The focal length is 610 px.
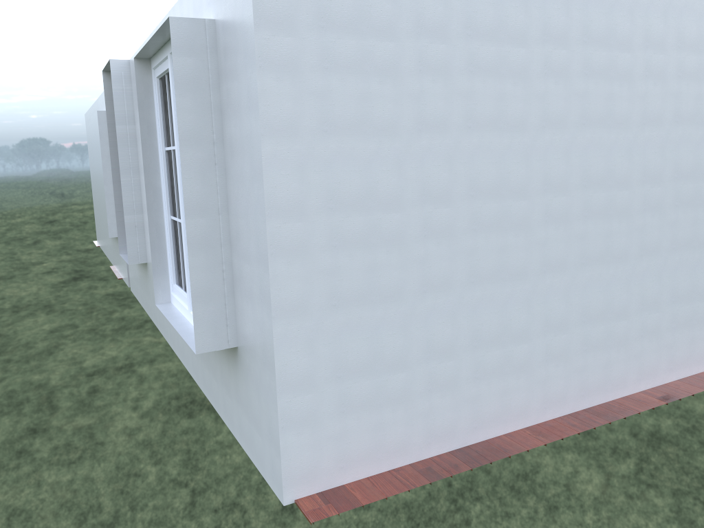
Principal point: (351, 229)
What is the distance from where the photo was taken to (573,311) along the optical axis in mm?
4138

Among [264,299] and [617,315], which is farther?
[617,315]

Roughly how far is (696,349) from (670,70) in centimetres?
217

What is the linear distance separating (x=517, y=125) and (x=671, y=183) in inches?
60.1

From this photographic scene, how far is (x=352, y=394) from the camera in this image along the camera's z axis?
134 inches

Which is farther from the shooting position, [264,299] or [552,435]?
[552,435]

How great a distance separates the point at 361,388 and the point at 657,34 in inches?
125

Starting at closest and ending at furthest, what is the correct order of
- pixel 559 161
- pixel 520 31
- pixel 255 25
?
pixel 255 25
pixel 520 31
pixel 559 161

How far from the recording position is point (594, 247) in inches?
164

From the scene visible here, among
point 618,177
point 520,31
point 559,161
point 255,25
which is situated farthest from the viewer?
point 618,177

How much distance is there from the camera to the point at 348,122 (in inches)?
128

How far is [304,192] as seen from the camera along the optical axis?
3168mm

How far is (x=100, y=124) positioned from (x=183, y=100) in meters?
6.65

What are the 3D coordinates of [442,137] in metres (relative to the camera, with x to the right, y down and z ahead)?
(0.52, -0.54, 3.53)

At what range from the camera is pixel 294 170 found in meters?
3.13

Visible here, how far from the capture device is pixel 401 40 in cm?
335

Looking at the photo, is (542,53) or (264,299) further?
(542,53)

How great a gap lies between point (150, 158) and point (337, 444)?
9.16 feet

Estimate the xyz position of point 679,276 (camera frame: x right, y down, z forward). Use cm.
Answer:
(248, 35, 461)

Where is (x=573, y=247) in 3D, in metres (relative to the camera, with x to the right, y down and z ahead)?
(1.49, 0.12, 4.08)

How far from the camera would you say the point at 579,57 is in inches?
155

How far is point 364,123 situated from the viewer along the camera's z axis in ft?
10.8

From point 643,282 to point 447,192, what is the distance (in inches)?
73.8
